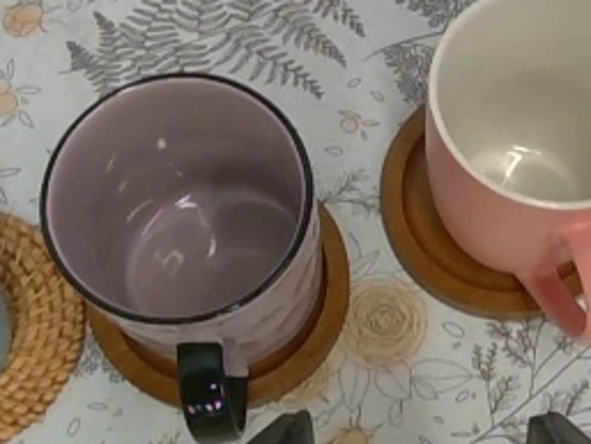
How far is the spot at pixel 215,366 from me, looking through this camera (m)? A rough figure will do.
about 0.29 metres
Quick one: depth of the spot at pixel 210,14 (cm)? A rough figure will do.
about 44 centimetres
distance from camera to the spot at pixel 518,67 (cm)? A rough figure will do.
about 34 centimetres
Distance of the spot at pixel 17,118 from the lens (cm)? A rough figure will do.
about 43 centimetres
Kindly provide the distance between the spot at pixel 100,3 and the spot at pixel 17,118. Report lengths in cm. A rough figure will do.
about 7 centimetres
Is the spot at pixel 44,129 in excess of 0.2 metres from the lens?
yes
